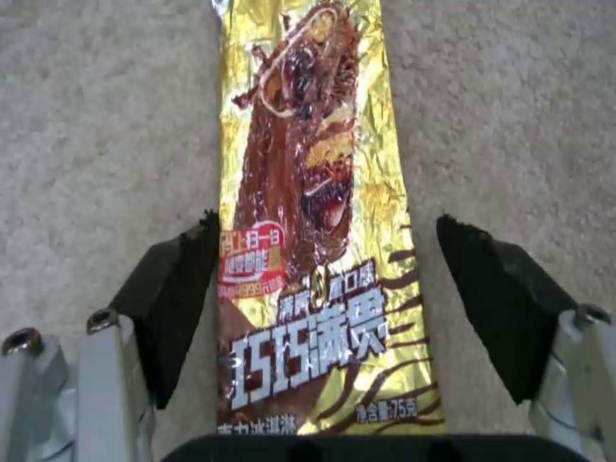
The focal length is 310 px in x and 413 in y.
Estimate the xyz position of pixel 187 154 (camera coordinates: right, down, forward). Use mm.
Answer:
(-53, -25, 137)

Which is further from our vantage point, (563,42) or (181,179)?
(563,42)

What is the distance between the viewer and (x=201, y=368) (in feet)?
0.41

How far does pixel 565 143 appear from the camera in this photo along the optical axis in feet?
0.50

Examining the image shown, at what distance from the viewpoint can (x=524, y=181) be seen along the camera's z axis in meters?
0.14

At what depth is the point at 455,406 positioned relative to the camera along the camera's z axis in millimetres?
121

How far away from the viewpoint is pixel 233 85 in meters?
0.15

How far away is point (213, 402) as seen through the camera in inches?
4.80

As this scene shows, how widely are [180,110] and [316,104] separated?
61 millimetres

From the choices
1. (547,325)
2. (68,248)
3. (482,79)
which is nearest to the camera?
(547,325)

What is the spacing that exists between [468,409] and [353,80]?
0.11m

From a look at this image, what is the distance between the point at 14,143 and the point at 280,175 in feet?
0.37

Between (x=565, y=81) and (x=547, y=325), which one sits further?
(x=565, y=81)

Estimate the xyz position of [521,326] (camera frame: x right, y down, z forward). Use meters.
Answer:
(0.062, 0.021, 0.090)

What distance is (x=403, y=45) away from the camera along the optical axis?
0.15 metres

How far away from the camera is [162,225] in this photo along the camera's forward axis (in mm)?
130

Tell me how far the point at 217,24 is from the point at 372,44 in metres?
0.07

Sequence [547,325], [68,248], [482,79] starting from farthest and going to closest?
[482,79], [68,248], [547,325]

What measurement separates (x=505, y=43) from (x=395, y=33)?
0.06 metres

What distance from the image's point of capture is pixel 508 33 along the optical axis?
0.533 ft

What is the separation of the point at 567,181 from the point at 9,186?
24.8 cm

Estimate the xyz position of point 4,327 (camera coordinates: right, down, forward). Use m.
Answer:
(-0.115, 0.027, 0.117)
